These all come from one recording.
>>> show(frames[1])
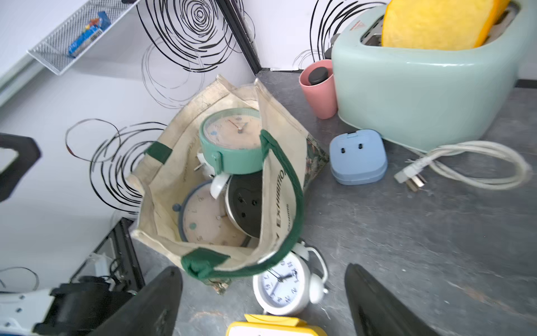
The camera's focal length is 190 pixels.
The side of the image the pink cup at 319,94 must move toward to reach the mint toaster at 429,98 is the right.
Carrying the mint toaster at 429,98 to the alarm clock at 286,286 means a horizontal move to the left in the frame.
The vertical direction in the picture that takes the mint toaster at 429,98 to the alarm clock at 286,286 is down.
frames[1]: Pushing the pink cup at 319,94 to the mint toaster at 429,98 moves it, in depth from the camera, closer
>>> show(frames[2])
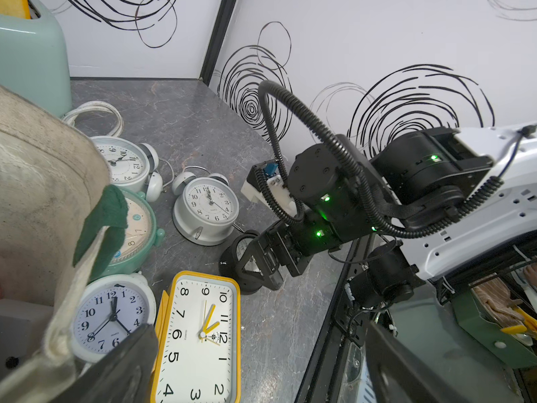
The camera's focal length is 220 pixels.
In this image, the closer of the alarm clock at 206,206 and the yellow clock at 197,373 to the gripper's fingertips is the yellow clock.
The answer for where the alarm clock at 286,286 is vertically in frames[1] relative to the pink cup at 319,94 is down.
